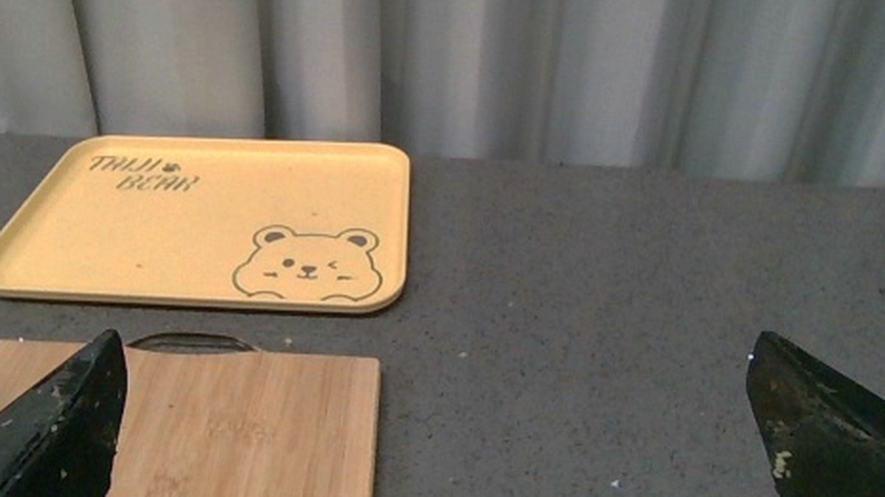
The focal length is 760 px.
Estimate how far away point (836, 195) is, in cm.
66.2
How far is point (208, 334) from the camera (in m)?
0.50
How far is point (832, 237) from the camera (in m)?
0.60
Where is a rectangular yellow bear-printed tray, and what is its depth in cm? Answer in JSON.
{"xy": [143, 219], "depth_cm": 61.8}
